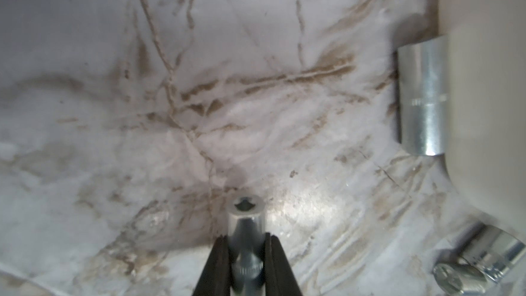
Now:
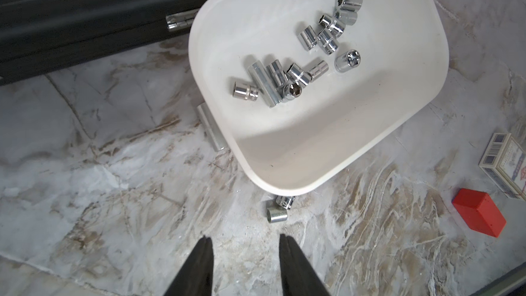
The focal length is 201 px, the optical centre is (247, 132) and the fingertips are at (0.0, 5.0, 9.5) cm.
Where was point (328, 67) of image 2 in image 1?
out of view
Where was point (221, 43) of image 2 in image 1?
out of view
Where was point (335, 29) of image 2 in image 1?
out of view
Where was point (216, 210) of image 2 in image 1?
[360, 250]
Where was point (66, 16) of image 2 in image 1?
out of view
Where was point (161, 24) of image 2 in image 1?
out of view
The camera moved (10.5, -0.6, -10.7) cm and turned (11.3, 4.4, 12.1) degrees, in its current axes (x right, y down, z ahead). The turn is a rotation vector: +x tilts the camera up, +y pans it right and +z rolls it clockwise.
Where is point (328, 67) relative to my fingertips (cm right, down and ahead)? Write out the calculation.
Same point in image 1: out of view, so can't triangulate
Depth: about 23.2 cm
Right of the camera: about 9.3 cm
Down from the camera: about -7.0 cm
From the fingertips = (right, down, depth) - fingertips = (9.3, -7.0, 23.2) - (0.0, 5.0, 9.5) = (9.3, -12.0, 13.7) cm
Between the fingers? no
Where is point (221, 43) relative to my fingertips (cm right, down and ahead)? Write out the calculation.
Same point in image 1: out of view, so can't triangulate
Depth: about 20.5 cm
Right of the camera: about -2.6 cm
Down from the camera: about -8.5 cm
From the fingertips = (right, down, depth) - fingertips = (-2.6, -8.5, 20.5) - (0.0, 5.0, 9.5) = (-2.6, -13.5, 11.0) cm
Between the fingers? no
